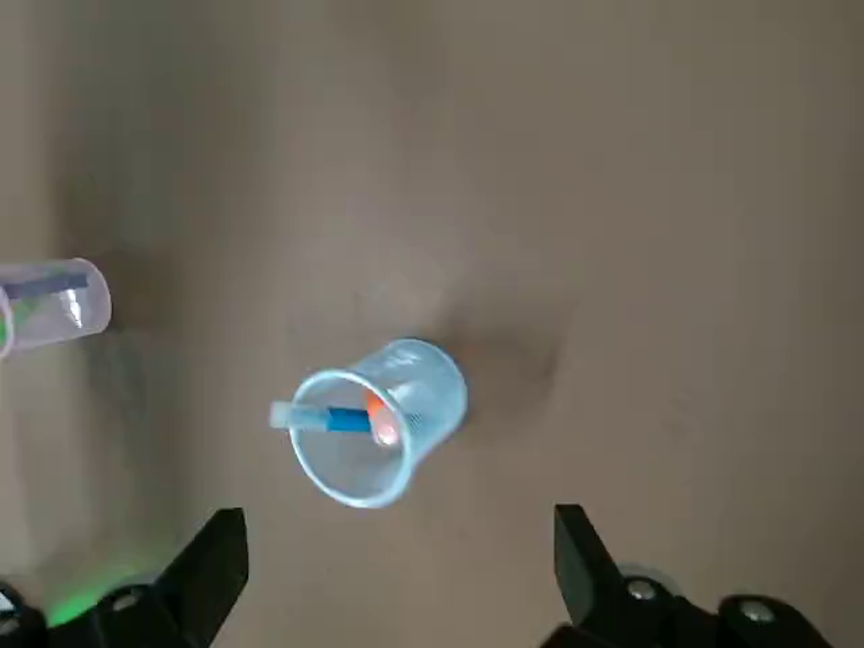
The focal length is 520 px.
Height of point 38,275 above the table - 5.6 centimeters.
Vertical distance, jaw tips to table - 21.5 centimeters.
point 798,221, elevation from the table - 0.0 centimeters.
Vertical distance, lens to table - 33.7 centimeters.
